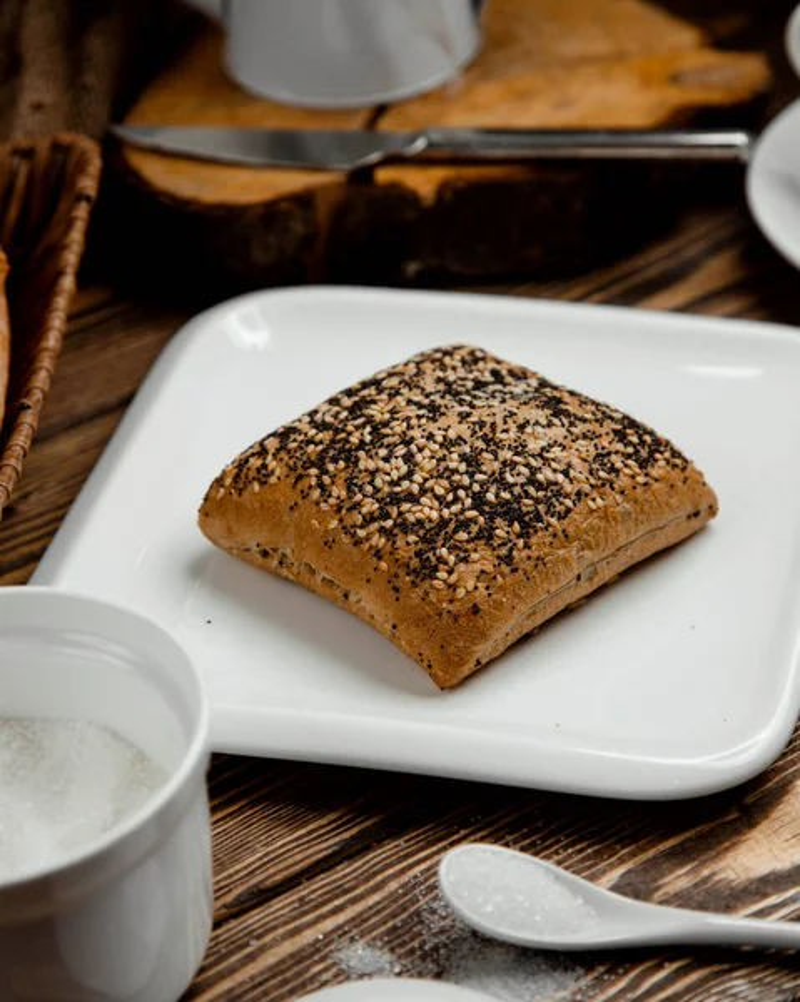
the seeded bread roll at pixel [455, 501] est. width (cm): 8.3
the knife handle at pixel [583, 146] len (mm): 105
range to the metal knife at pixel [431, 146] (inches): 26.9
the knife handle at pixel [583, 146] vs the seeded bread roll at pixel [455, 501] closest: seeded bread roll
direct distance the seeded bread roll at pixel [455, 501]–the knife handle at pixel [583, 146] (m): 0.191
